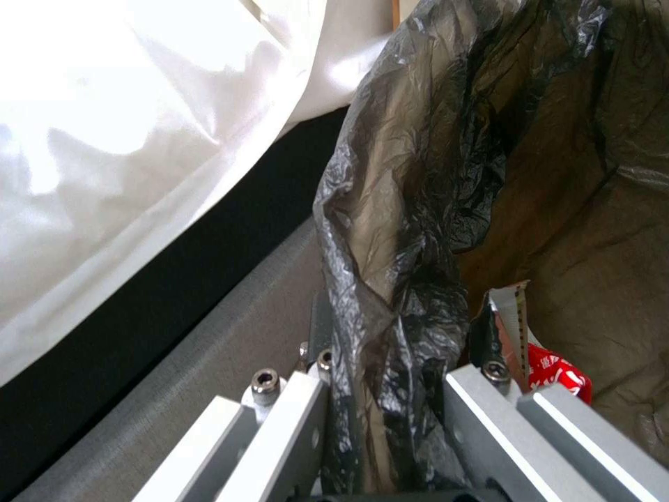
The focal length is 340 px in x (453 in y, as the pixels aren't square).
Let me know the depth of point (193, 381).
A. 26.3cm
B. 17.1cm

A

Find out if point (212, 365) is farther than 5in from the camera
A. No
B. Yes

B

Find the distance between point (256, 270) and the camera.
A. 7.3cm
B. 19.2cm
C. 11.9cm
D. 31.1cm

D

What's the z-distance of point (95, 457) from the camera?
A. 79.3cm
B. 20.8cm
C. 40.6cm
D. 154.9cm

B

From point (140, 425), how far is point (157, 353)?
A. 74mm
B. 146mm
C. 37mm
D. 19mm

C

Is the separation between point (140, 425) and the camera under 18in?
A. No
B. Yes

B

